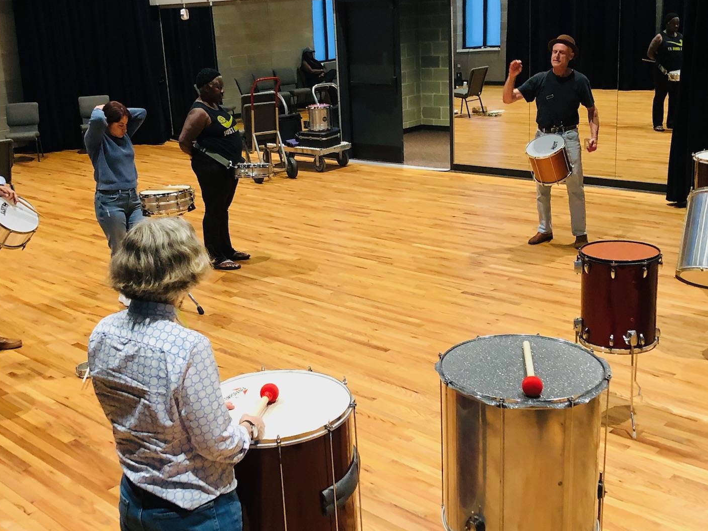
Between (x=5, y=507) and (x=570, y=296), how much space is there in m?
3.56

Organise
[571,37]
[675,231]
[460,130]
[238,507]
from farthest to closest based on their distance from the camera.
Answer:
[460,130] → [571,37] → [675,231] → [238,507]

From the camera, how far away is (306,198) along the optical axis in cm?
889

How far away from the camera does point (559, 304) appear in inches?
211

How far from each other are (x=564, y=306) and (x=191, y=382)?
3758 millimetres

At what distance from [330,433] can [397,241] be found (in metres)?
4.82

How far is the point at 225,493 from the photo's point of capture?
2113 mm

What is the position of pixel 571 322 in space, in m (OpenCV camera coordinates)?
(1.27, 0.34, 5.08)

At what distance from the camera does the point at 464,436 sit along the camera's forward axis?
94.2 inches

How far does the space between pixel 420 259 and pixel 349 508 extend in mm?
4157

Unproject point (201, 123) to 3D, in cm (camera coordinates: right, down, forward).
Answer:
(-106, -98, 598)

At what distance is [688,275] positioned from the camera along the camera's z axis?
445 cm

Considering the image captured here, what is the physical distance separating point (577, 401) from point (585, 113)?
7393 mm

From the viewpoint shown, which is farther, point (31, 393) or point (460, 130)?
point (460, 130)

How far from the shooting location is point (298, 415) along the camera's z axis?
2337mm

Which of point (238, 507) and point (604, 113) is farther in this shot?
point (604, 113)

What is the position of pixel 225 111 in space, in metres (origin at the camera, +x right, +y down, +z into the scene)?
(-0.93, -1.12, 6.28)

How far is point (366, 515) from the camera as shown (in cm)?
329

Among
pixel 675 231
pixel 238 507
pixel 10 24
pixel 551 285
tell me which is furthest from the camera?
pixel 10 24

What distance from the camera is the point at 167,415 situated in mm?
1966

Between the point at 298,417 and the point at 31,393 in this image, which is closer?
the point at 298,417

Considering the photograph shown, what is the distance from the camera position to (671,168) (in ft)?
25.0

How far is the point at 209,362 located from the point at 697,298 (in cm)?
422
